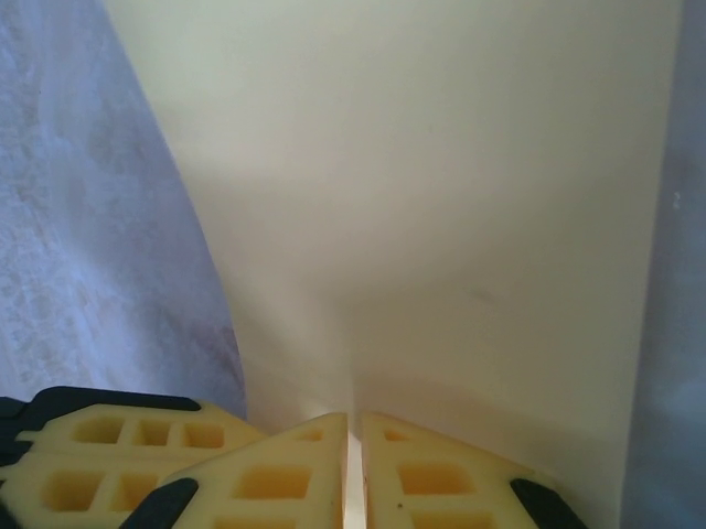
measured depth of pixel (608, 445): 63 mm
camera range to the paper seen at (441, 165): 72 mm
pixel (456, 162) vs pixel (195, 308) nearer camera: pixel (456, 162)
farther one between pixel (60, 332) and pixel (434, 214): pixel (60, 332)
